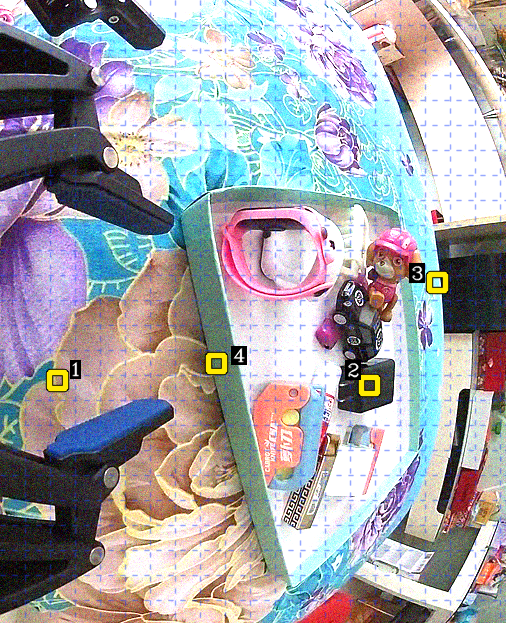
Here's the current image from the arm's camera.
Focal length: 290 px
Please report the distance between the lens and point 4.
6.1 in

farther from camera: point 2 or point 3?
point 3

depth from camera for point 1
4.3 in

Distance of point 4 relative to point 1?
3.2 in

